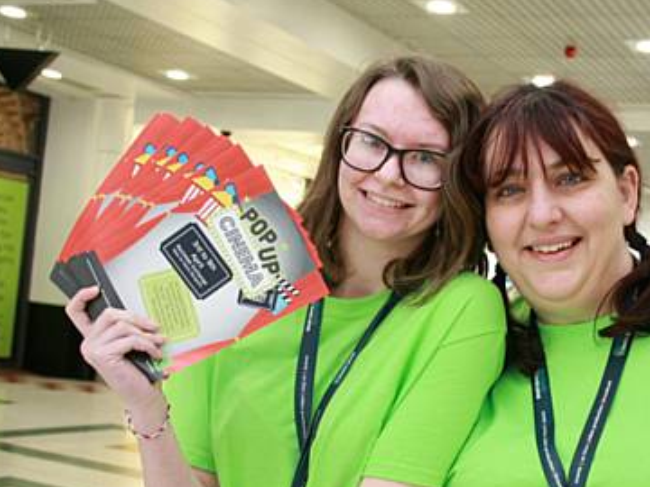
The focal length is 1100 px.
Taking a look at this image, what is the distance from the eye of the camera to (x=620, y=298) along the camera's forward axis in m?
1.44

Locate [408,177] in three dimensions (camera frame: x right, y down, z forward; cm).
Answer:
(11, -9, 150)

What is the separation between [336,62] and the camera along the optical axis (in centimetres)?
1000

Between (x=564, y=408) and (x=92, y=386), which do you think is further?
(x=92, y=386)

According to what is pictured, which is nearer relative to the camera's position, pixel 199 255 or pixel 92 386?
pixel 199 255

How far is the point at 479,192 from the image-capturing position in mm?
1475

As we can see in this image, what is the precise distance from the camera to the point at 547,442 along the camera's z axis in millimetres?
1357

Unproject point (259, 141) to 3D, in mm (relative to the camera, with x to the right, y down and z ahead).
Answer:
(-859, -1340, 14695)

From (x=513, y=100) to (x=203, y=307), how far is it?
49cm

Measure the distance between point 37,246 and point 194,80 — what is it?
3815 mm

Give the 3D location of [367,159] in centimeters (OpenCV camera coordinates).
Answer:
(6, -12, 152)

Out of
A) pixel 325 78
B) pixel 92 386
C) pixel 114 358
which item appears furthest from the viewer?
pixel 92 386

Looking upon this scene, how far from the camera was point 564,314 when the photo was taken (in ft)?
4.86

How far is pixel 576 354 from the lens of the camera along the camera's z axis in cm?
143

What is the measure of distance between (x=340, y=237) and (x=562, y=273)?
0.36 meters

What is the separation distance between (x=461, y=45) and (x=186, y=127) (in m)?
8.90

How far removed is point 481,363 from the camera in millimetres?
1400

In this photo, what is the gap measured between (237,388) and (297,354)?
0.09 meters

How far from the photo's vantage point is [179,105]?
47.8 feet

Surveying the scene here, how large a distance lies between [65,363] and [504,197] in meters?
14.4

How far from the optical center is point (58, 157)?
15515 millimetres

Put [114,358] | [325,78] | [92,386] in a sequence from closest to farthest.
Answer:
[114,358] → [325,78] → [92,386]
